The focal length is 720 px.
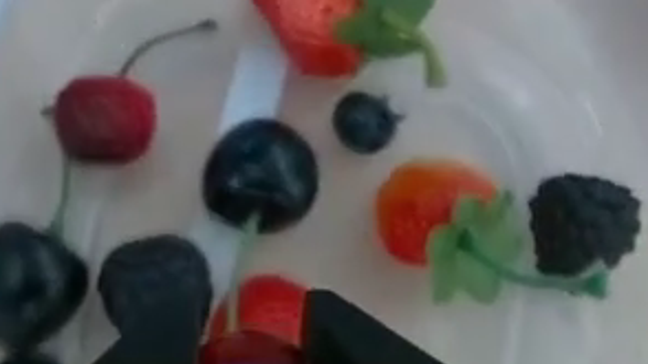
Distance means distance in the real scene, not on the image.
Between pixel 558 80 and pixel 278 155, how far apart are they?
0.277 feet

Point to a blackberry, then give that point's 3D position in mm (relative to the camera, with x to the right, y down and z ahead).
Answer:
[582,217], at (52, 7, 160)

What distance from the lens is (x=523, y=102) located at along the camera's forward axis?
0.636 feet

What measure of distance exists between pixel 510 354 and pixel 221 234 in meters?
0.07

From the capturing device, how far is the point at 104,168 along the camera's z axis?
15.8 centimetres

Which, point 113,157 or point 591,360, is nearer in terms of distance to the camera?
point 113,157

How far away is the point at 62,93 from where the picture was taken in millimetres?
152

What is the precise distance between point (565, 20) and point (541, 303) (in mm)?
77

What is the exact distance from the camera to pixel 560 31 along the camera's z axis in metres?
0.20

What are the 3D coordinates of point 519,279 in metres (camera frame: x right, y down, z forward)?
(0.043, 0.022, 0.175)

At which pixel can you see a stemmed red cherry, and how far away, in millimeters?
[104, 120], 151 millimeters

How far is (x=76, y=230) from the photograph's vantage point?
155 mm

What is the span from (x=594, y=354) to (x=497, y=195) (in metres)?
0.04

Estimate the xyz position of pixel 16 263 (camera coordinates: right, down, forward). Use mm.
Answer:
(-62, 16, 135)

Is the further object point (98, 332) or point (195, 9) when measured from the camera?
point (195, 9)

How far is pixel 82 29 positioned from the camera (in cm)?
16.9

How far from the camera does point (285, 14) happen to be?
0.549ft

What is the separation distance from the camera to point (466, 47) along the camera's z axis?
193 millimetres

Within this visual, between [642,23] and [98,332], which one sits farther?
[642,23]
